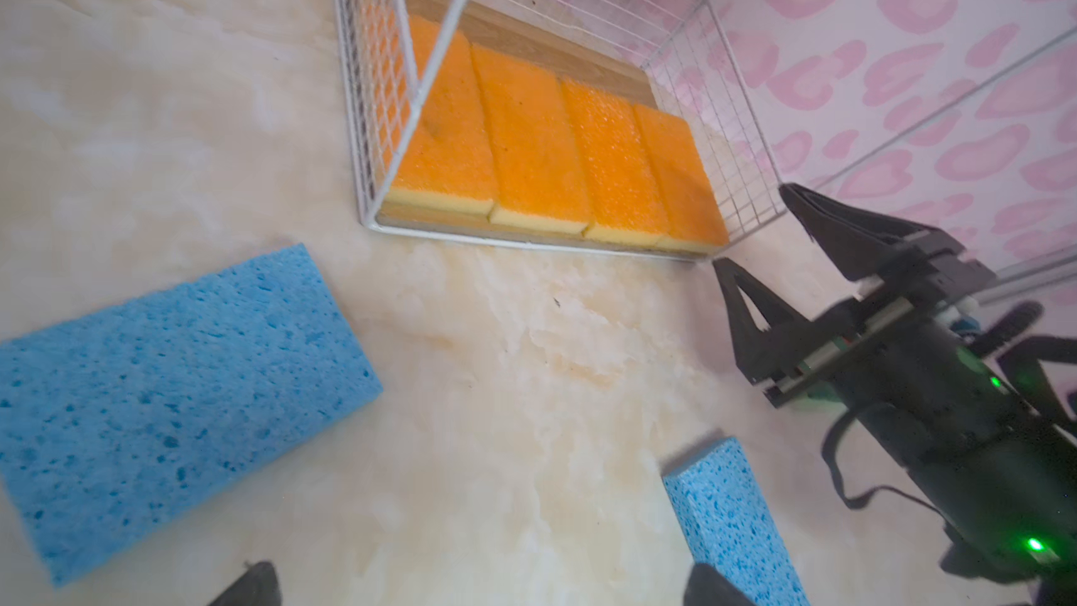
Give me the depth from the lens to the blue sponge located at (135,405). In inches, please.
5.9 inches
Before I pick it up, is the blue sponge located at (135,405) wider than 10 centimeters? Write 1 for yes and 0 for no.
0
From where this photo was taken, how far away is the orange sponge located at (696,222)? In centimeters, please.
33.2 centimeters
